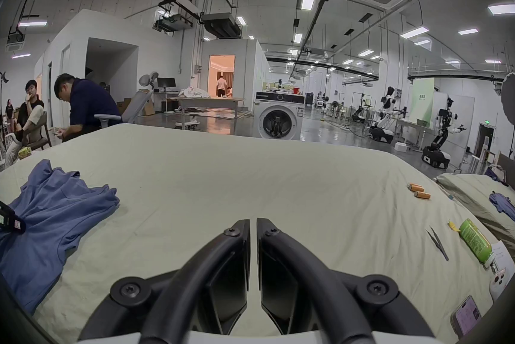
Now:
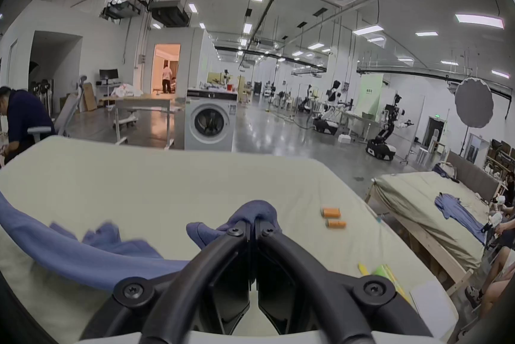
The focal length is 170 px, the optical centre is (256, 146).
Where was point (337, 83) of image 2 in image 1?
[391, 89]
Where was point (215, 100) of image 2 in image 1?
[283, 102]
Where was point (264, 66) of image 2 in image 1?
[314, 76]
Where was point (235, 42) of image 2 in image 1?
[285, 53]
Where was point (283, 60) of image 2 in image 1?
[333, 69]
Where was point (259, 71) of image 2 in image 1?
[309, 82]
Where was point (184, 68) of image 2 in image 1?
[240, 77]
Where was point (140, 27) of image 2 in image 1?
[194, 39]
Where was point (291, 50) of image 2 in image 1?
[341, 59]
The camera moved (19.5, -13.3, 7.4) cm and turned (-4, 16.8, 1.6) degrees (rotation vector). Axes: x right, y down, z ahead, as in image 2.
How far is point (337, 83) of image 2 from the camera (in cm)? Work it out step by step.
In image 1: (391, 89)
Lens distortion: too large to triangulate
Depth ~ 427.0 cm
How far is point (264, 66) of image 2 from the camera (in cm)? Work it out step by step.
In image 1: (314, 76)
Lens distortion: too large to triangulate
Depth ~ 734.2 cm
